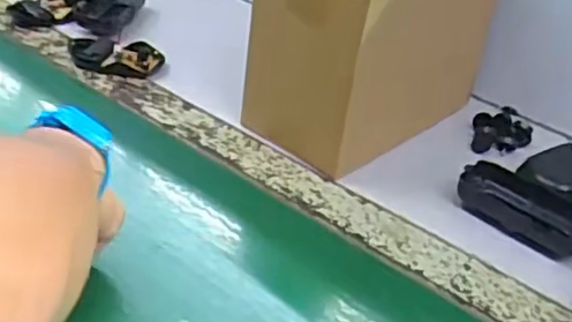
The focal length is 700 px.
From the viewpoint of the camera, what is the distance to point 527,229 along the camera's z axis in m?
0.556

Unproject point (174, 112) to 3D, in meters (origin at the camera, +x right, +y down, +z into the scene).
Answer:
(-0.103, -0.045, 0.655)

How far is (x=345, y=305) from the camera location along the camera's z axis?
1.536ft

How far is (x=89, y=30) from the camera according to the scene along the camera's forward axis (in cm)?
78.3

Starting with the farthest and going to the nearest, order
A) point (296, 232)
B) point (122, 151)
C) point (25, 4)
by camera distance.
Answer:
point (25, 4) > point (122, 151) > point (296, 232)

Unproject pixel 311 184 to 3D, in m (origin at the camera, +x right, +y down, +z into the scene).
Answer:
(0.021, 0.019, 0.583)

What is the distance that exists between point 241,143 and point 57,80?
20.6cm

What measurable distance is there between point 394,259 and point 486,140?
0.683 feet

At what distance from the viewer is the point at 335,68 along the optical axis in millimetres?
548

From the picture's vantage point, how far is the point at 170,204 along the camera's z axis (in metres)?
0.538

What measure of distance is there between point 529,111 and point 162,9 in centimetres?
58.8

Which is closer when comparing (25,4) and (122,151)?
(122,151)

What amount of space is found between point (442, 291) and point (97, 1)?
0.543 meters

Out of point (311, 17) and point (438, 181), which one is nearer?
point (311, 17)

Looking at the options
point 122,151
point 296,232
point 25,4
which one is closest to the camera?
point 296,232

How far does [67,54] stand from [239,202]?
0.292 metres

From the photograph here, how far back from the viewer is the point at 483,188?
1.917ft

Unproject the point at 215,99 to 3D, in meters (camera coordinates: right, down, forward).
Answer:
(-0.076, -0.065, 0.756)

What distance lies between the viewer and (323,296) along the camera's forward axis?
47.6 cm

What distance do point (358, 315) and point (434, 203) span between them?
6.23 inches

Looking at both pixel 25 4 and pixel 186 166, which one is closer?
pixel 186 166

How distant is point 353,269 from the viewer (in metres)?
0.501

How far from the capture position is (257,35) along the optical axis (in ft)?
1.927
